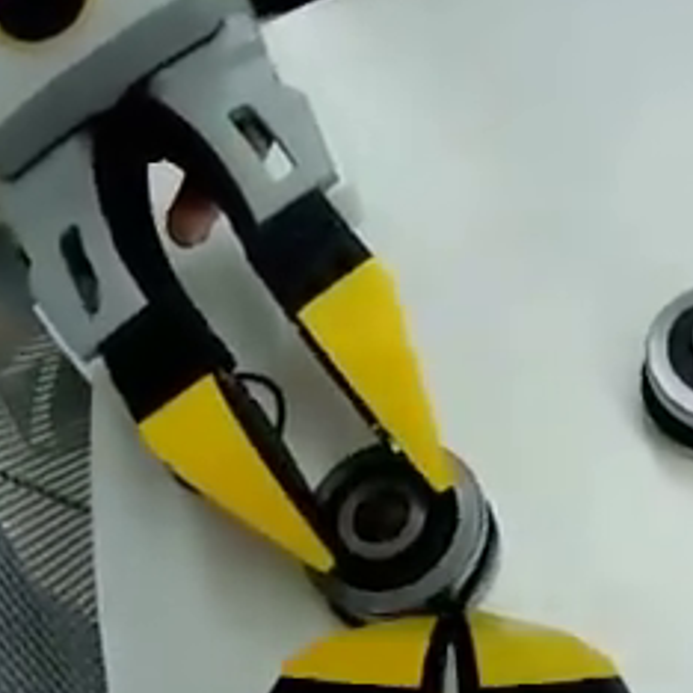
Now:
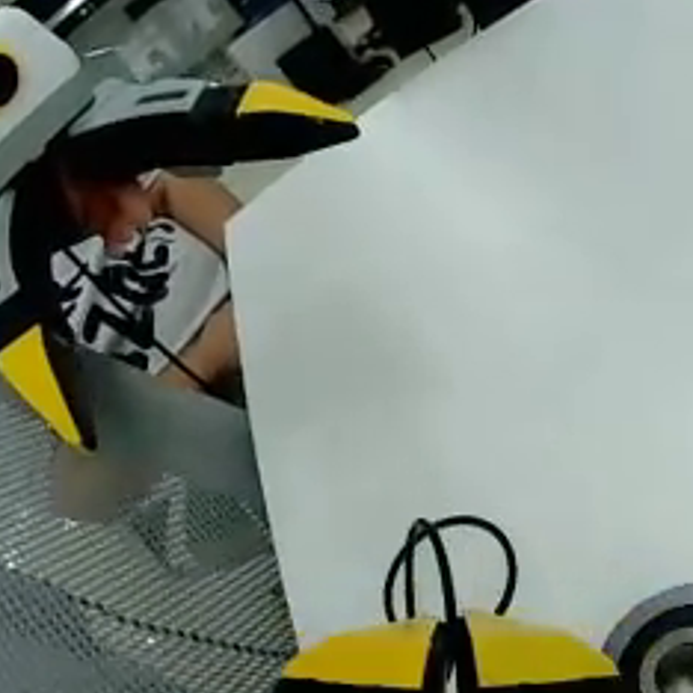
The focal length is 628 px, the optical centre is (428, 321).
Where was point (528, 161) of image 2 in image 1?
[411, 76]
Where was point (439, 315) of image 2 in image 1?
hidden
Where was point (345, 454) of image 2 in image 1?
hidden
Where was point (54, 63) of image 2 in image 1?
moved
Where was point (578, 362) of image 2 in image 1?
[392, 253]
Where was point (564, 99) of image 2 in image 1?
[465, 28]
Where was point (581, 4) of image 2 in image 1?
out of view
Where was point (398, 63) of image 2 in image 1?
out of view
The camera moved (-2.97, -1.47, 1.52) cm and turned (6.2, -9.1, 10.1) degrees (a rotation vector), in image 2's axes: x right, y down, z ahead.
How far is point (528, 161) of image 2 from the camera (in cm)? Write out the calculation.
Match in image 1: (411, 76)
Lens distortion: too large to triangulate
Estimated depth ≈ 32.2 cm
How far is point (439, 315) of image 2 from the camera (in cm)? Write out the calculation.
Match in image 1: hidden, so can't triangulate
Estimated depth ≈ 26.8 cm
